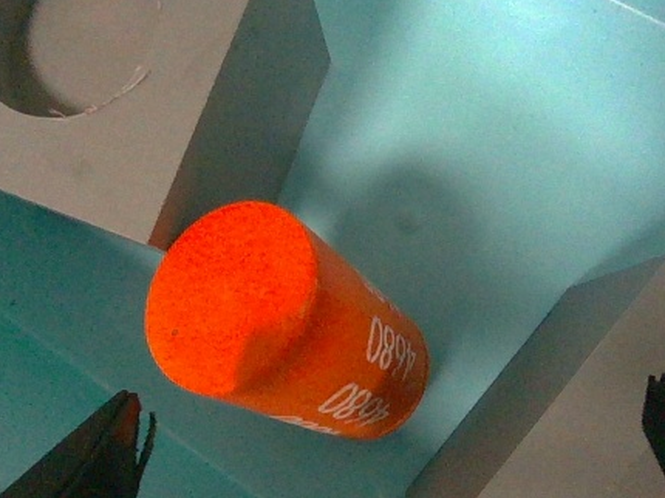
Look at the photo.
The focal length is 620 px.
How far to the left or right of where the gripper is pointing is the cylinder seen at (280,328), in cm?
1.5 cm to the left
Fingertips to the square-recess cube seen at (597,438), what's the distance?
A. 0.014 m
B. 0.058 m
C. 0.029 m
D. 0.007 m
B.
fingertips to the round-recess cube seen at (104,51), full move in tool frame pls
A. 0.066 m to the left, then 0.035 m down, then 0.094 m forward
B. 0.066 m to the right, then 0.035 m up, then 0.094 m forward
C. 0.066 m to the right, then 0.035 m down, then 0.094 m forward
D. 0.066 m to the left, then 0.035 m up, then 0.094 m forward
D.
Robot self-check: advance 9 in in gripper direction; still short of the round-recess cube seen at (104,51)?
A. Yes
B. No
B.
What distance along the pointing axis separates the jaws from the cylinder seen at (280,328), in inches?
0.5 in
